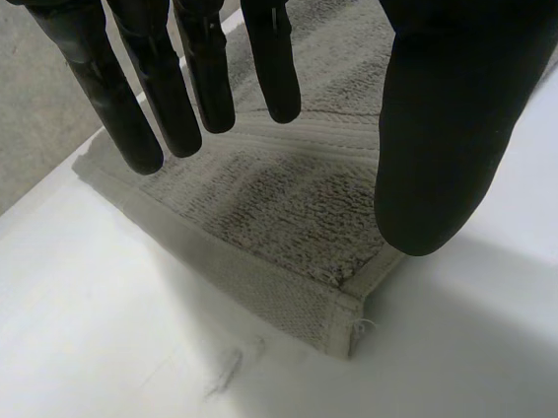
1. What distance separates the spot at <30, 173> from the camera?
Roughly 57 centimetres.
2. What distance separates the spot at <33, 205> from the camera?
Roughly 52 centimetres.
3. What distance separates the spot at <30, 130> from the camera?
Roughly 56 centimetres.
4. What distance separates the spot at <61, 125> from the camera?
Roughly 58 centimetres.
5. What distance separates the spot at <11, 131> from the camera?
Roughly 55 centimetres.
